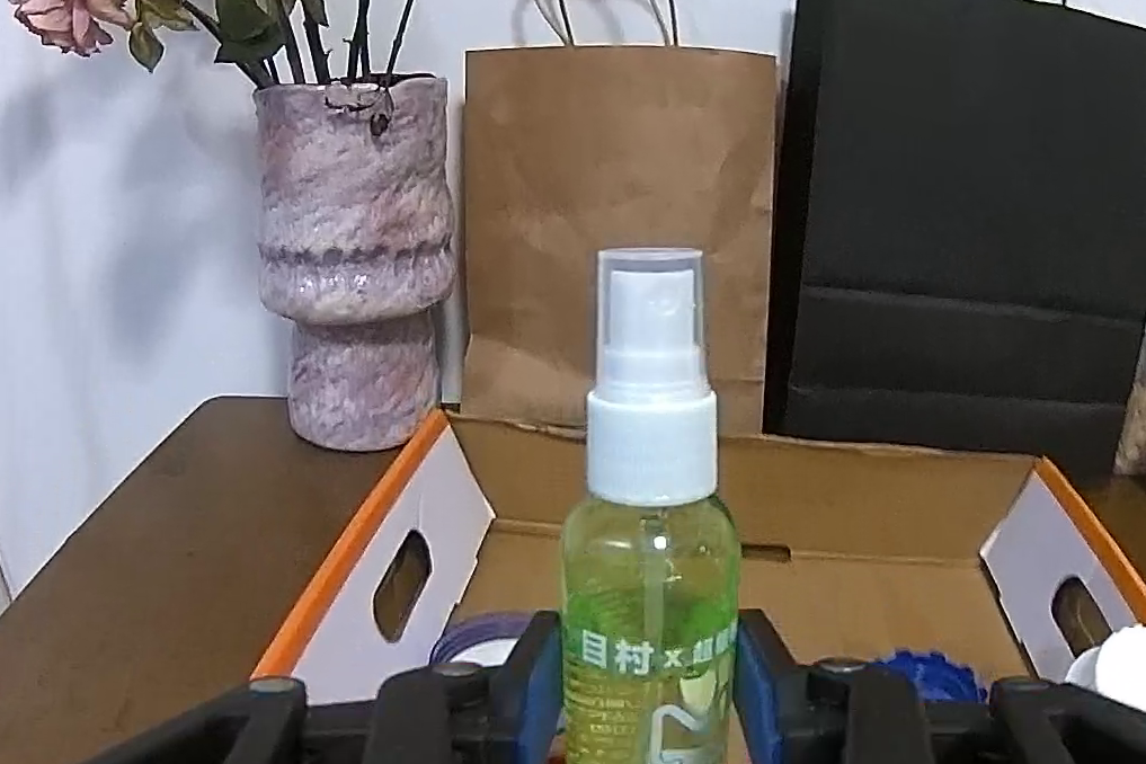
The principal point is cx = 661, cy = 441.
Report the vector from the camera to the white lid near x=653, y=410 as three numbers in centimetres, with axes x right, y down, z forward. Answer: 0.0, -0.2, 13.0
